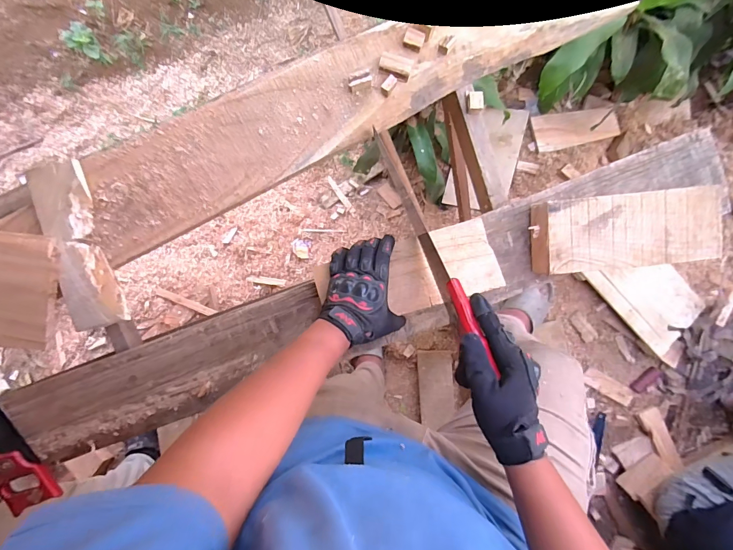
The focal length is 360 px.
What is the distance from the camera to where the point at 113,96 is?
6.158 feet

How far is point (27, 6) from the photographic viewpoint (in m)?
1.76

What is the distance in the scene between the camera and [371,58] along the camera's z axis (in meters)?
0.65

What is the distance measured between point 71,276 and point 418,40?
732 mm

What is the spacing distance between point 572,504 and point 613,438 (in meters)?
1.18

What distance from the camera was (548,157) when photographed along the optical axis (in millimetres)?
1334

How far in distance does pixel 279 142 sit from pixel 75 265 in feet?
1.36

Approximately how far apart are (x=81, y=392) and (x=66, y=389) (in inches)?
1.05

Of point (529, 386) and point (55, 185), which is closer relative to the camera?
point (529, 386)

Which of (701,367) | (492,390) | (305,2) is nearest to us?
(492,390)

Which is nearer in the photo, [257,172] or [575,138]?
[257,172]

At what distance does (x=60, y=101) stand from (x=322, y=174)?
1407 mm

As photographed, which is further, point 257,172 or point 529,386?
point 257,172

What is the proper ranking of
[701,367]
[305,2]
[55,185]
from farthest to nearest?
[305,2] → [701,367] → [55,185]

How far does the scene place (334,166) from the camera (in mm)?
1638

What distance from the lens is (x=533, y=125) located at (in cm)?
135.0

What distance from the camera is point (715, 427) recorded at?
1.28m

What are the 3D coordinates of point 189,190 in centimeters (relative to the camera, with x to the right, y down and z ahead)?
(-31.7, -15.1, 65.3)

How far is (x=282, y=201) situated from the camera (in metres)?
1.57

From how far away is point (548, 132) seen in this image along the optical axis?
1.34 m

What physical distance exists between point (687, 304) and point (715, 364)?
0.719 feet

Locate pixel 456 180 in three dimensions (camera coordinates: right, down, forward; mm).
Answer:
(262, -278, 1067)

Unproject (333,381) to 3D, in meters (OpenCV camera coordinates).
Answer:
(-0.075, 0.243, 0.835)
